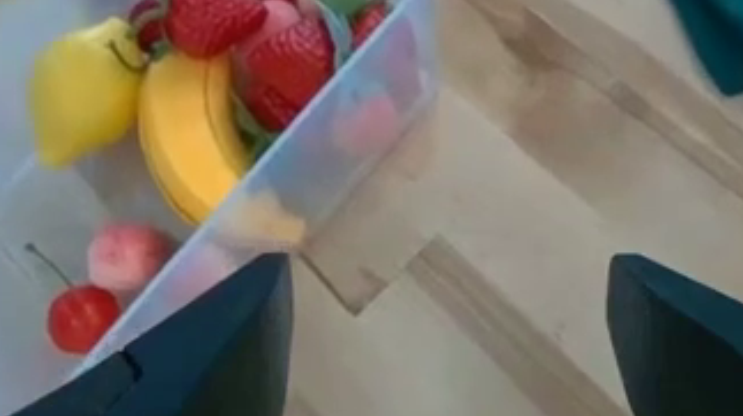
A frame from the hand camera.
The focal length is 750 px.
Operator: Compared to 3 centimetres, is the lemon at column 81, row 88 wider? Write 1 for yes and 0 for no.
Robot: 1
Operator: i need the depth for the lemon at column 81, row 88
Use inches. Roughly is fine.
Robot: 11 inches.
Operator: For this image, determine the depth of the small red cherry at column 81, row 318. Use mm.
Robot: 270 millimetres.
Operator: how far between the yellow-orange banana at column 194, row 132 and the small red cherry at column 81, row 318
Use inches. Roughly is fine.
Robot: 3 inches.
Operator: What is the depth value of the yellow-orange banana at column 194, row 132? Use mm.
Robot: 271 millimetres.
